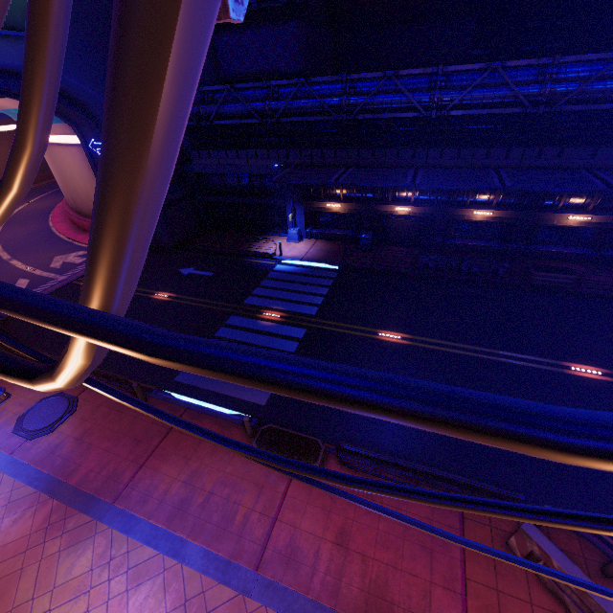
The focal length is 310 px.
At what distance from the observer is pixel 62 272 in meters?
23.4

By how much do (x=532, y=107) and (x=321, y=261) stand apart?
1381 centimetres

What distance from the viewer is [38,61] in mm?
1297

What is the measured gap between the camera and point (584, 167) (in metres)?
16.9

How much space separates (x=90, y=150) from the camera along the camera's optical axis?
909 inches

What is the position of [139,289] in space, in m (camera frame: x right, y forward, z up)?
(-11.21, 20.56, 1.12)

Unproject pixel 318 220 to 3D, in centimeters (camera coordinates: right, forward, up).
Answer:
(97, 2481, 694)

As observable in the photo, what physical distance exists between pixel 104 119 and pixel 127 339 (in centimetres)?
57

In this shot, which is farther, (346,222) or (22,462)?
(346,222)

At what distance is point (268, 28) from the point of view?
21047 mm

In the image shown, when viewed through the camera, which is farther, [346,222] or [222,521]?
[346,222]

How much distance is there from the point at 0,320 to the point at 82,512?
14.9 meters

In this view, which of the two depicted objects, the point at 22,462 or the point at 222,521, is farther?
the point at 22,462

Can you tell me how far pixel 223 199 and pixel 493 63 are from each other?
1971 centimetres

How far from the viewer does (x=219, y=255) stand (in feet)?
79.5

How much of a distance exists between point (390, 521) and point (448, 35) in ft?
106

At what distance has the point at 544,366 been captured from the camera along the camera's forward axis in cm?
1316

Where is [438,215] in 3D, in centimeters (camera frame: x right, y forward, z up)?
(896, 2084, 622)

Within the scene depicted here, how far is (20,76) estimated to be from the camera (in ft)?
55.8

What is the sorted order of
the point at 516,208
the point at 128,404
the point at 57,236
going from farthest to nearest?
the point at 57,236 → the point at 516,208 → the point at 128,404

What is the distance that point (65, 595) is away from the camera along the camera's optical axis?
7.79 meters

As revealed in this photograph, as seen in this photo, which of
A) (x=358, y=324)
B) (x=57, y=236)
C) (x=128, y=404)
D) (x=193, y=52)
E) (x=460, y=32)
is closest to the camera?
(x=193, y=52)

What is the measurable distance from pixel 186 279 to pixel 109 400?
10380 mm
